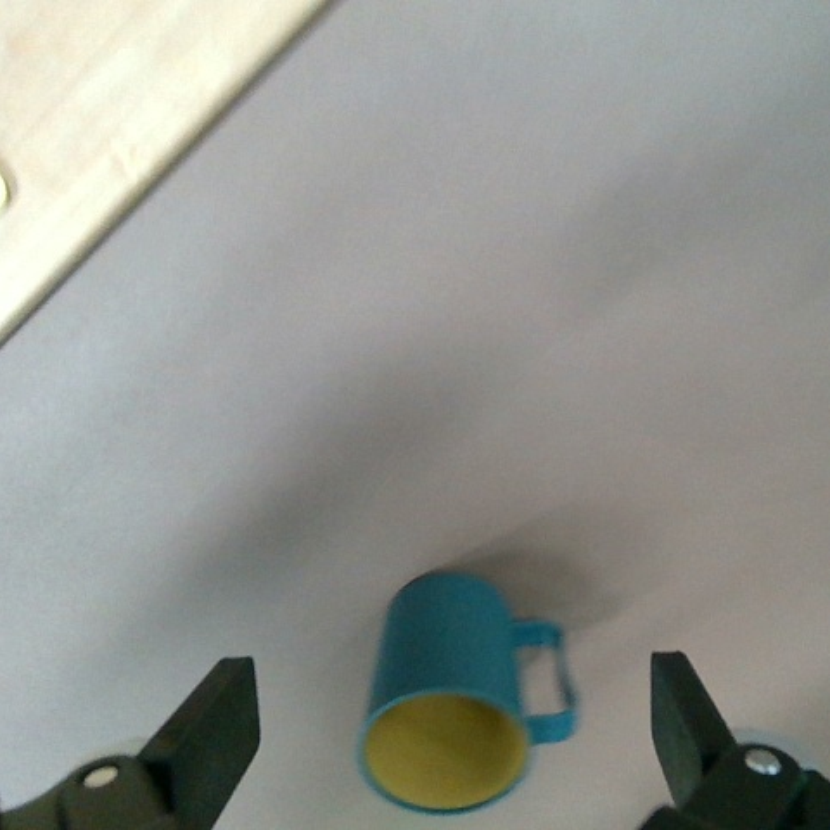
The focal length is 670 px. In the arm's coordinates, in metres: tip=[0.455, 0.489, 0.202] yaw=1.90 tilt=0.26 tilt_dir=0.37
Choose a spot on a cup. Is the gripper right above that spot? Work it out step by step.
Cup: pixel (429, 765)
Going straight down, the gripper lands at: (470, 392)
Error right in the picture ≈ -0.024 m
Error up in the picture ≈ -0.169 m
Picture right, in the arm's axes = (cos(yaw), sin(yaw)) = (cos(1.90), sin(1.90)) = (-0.323, 0.946)
Picture up, in the arm's axes = (-sin(yaw), cos(yaw)) = (-0.946, -0.323)
Move = error right × picture right + error up × picture up = -0.024 × (-0.323, 0.946) + (-0.169) × (-0.946, -0.323) = (0.168, 0.032) m
Goal = tip + move = (0.455, 0.489) + (0.168, 0.032) = (0.623, 0.521) m
Distance to move = √(0.168² + 0.032²) = 0.171 m
Lined up (within 0.02 m)? 0.171 ≥ 0.02, so no
